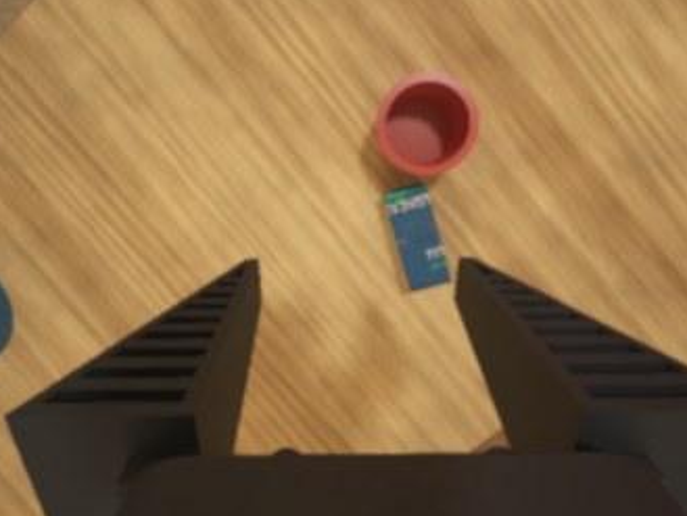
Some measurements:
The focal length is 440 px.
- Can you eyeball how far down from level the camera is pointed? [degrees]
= 76
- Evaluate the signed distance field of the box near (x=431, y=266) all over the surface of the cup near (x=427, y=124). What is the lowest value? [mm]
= 7
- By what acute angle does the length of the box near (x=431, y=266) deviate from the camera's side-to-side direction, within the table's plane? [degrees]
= 74
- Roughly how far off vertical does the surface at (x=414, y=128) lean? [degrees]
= 90
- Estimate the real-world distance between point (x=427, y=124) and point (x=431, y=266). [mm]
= 96
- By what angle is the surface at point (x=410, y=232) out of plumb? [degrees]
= 90
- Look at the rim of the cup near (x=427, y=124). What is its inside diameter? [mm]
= 47
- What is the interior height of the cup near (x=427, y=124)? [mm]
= 52
